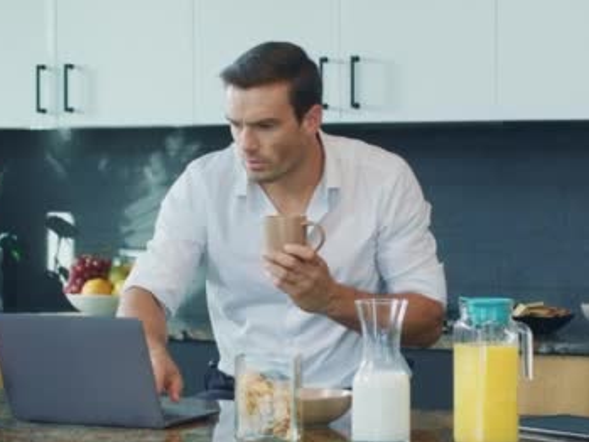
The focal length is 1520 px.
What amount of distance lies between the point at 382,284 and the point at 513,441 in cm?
105

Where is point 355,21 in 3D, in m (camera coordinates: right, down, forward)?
(0.17, -0.56, 4.25)

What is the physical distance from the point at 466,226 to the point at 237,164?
1.49 meters

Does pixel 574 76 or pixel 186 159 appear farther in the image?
pixel 186 159

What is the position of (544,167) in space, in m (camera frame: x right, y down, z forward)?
(0.73, -0.15, 4.46)

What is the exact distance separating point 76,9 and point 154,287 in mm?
1767

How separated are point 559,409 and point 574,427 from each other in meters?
1.55

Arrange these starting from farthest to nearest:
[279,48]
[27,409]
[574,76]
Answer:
[574,76] → [279,48] → [27,409]

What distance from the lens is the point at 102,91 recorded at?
4522 millimetres

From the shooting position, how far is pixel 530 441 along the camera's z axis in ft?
7.47

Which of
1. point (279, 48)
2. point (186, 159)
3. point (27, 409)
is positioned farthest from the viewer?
point (186, 159)

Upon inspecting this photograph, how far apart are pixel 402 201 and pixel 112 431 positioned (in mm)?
998

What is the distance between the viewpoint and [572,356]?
3875 millimetres

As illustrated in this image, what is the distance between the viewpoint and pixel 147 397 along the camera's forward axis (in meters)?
2.33

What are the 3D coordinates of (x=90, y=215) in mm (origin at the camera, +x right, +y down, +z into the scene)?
(-668, -19, 4970)

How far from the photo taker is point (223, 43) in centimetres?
439

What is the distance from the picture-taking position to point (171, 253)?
10.2ft

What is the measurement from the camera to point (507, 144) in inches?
177

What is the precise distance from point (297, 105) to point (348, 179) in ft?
0.96

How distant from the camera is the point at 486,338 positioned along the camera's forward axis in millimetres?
2194

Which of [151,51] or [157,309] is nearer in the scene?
[157,309]

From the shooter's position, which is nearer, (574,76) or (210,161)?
(210,161)

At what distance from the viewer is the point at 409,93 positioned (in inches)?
166
